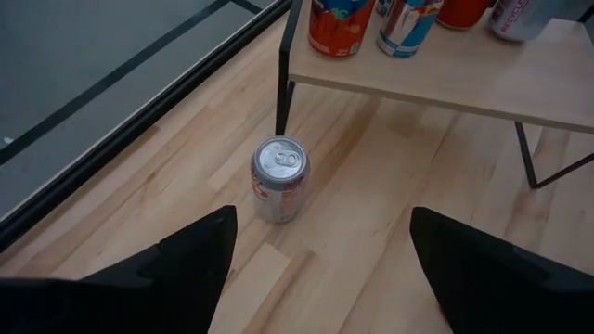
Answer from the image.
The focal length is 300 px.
Q: Where would you grab the silver can seen at 521,17, its right or left side, to pull it in toward the middle of the image? Answer in JSON.
A: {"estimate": "left"}
Q: To centre the silver can seen at 521,17 by trimming the frame, which side should I trim, right or left? Answer in JSON.
A: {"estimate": "left"}
